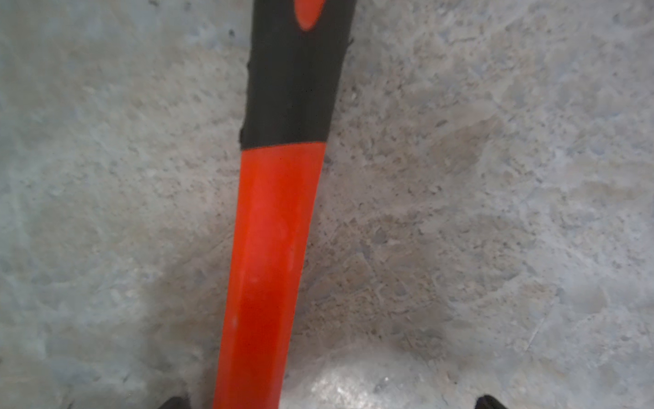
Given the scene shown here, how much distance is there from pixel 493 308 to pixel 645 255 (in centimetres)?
6.1

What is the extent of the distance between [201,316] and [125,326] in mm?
20

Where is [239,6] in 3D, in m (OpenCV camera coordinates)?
(-0.021, -0.045, 0.080)

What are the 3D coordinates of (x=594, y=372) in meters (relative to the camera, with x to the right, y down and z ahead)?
(0.103, 0.061, 0.111)

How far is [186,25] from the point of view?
0.257 ft

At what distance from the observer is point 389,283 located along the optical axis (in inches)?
3.69

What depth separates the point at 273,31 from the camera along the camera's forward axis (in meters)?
0.071

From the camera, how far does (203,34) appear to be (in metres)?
0.079

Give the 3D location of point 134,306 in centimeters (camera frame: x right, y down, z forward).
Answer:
(-5.3, 2.7, 8.3)

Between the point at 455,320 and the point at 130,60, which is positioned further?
the point at 455,320

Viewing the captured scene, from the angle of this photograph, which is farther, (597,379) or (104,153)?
(597,379)

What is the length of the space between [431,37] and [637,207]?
0.302 feet

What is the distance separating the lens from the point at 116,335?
0.083m

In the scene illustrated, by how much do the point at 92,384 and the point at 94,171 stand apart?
5.6 cm

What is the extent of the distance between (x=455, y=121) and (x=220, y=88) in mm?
66

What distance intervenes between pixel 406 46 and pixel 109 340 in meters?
0.111

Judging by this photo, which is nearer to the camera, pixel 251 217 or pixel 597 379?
pixel 251 217

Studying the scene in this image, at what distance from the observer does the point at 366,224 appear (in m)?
0.091

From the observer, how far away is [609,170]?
101 millimetres

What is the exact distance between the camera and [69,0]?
74 mm

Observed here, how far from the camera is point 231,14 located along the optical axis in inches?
3.13
